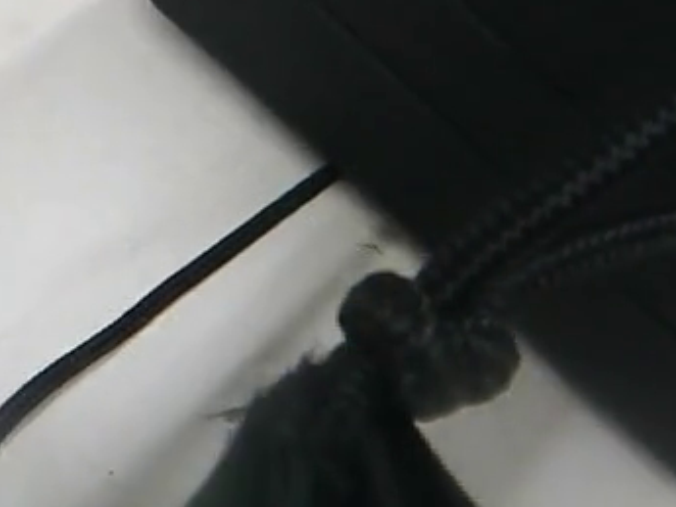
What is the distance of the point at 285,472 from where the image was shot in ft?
0.31

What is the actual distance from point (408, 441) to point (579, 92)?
0.14m

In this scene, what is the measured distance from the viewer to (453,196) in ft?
0.93

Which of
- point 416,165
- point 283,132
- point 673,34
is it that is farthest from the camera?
point 283,132

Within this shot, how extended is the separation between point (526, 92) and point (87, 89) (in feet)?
0.49

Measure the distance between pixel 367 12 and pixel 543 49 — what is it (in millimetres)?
49

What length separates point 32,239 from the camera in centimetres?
29.8

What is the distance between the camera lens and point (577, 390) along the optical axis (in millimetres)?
332

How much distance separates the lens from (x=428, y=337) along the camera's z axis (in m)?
0.12

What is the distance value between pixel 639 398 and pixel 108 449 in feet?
0.54

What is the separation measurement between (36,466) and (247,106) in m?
0.13

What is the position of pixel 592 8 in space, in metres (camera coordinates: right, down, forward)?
(0.053, -0.051, 0.202)

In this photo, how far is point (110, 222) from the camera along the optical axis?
30.5 cm

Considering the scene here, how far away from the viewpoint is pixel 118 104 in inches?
12.33

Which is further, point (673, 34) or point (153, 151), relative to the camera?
point (153, 151)

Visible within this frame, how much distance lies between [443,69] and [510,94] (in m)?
0.02

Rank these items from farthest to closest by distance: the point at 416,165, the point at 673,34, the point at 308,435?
the point at 416,165, the point at 673,34, the point at 308,435

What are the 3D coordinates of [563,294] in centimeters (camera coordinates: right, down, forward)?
(6.7, 1.2, 28.8)

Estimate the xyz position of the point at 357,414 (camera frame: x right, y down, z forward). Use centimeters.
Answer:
(0.2, 1.9, 11.1)

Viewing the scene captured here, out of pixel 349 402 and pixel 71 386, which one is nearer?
pixel 349 402

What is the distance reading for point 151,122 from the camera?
31.5 centimetres

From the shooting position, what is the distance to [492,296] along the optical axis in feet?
0.41

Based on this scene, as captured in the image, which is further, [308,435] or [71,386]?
[71,386]
